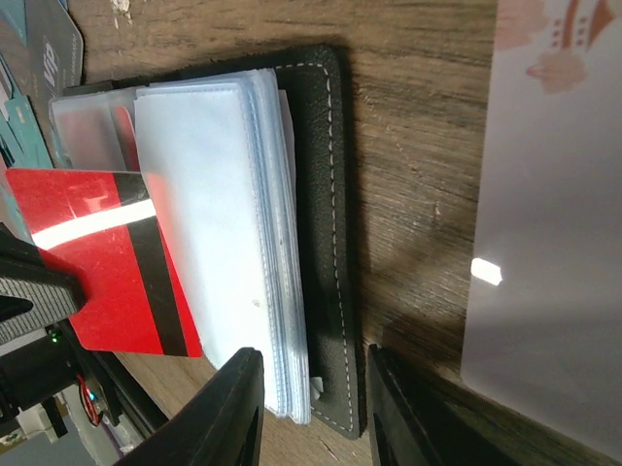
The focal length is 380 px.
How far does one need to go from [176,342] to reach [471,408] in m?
0.118

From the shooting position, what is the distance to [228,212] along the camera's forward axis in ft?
0.313

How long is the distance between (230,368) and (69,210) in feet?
0.293

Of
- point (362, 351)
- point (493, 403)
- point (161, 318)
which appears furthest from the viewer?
point (161, 318)

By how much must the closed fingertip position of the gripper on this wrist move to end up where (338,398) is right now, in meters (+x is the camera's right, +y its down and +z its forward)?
(0.007, 0.013, 0.013)

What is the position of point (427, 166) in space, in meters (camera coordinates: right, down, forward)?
(0.022, -0.012, 0.069)

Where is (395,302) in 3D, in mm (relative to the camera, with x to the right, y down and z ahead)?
(19, 16, 86)

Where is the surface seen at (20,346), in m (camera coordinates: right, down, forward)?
(-0.306, 0.120, 0.398)

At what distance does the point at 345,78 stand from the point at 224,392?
0.064m

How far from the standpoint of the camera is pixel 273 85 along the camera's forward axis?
75 millimetres

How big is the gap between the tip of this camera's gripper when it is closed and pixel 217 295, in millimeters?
39

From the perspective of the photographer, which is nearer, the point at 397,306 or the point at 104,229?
the point at 397,306

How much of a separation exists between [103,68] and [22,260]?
80mm

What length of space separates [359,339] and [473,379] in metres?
0.029

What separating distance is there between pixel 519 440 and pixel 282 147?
0.077m

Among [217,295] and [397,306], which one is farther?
[217,295]

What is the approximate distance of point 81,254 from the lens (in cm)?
13.7

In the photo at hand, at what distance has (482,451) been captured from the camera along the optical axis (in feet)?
0.169

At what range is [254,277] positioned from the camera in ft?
0.319

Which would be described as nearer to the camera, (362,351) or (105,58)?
(362,351)

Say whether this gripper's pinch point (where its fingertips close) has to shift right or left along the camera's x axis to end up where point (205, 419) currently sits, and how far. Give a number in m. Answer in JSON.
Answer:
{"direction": "left", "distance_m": 0.018}

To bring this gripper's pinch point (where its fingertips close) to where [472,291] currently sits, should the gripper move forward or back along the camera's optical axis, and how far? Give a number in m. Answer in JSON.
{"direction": "back", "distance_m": 0.024}

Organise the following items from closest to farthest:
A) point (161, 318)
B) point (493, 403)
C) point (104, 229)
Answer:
point (493, 403) → point (104, 229) → point (161, 318)

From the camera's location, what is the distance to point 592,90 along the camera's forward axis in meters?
0.049

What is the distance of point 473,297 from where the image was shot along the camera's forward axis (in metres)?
0.071

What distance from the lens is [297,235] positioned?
9.1 cm

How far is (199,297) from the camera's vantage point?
4.96 inches
